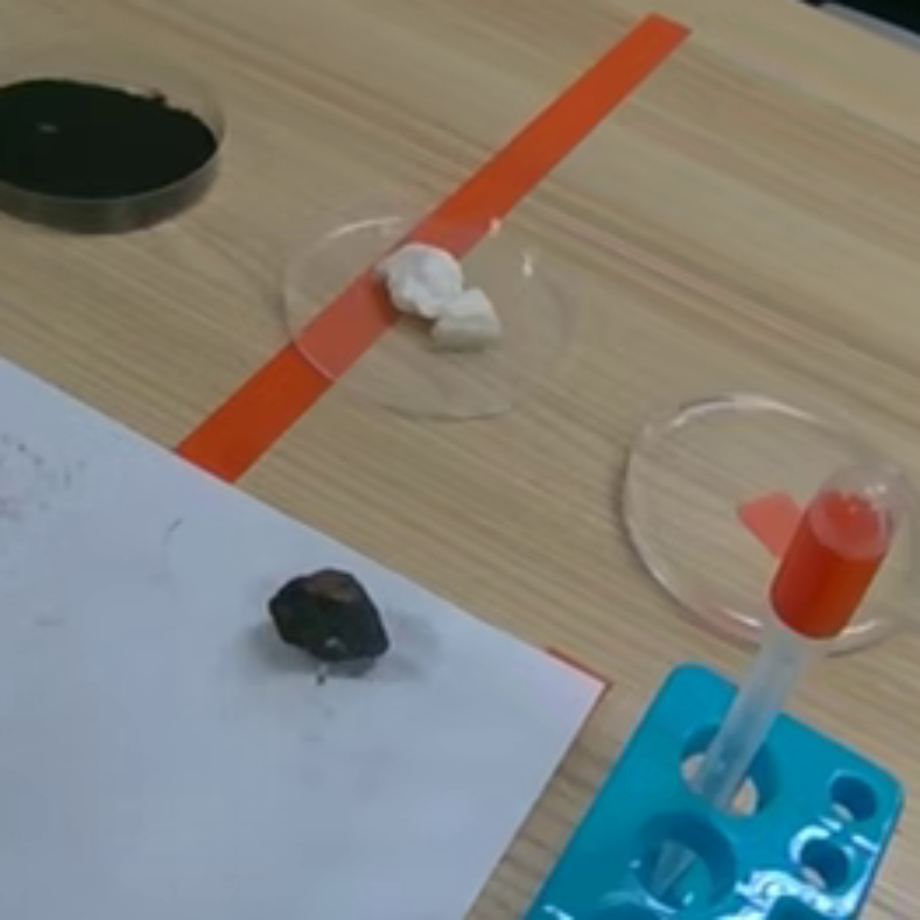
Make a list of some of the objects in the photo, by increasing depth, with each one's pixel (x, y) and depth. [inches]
- plastic tube with red cap: [820, 582], 7.3 in
- dark rock: [330, 617], 12.4 in
- clear petri dish: [407, 372], 15.5 in
- white rock: [470, 320], 15.7 in
- white rock: [425, 281], 15.8 in

